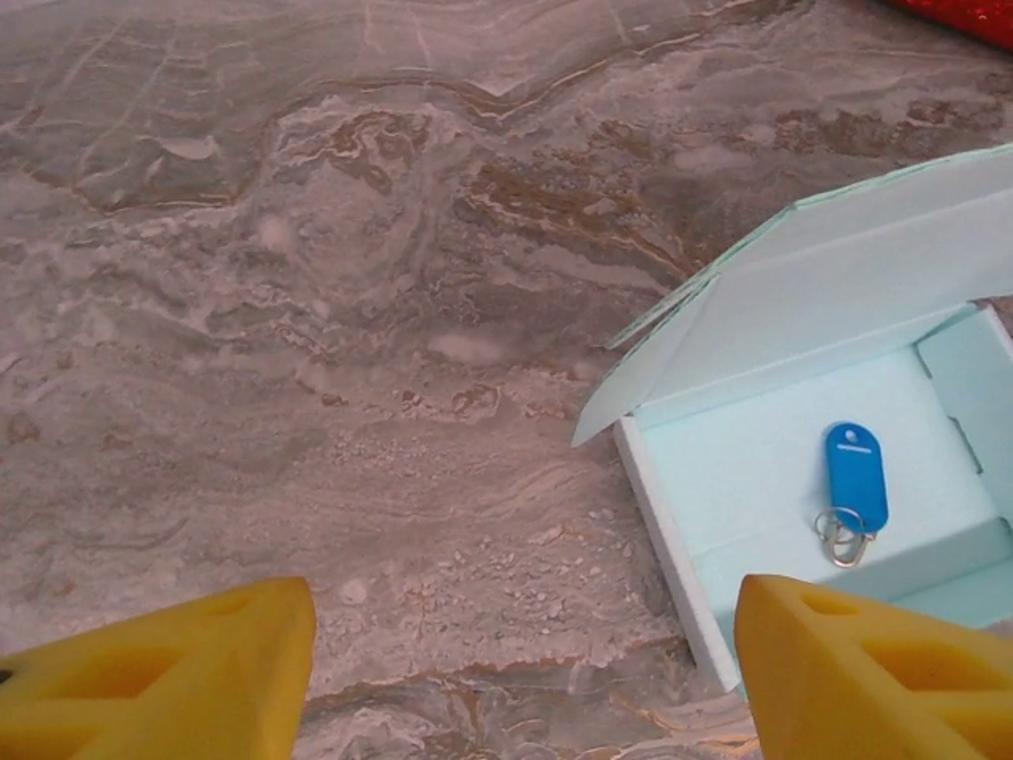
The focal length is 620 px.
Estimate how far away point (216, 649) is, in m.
0.068
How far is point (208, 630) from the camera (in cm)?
7.3
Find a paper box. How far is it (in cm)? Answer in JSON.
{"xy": [839, 315], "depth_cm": 19.9}
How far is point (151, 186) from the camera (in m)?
0.309
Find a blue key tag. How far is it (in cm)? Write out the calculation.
Position in the image: (857, 515)
Edges: (852, 423), (852, 566)
Size in pixels = 566 - 423 = 143 px
True size ~ 6.0 cm
Distance from the camera = focal length * true size / size in pixels = 620 * 6.0 / 143 = 26.0 cm
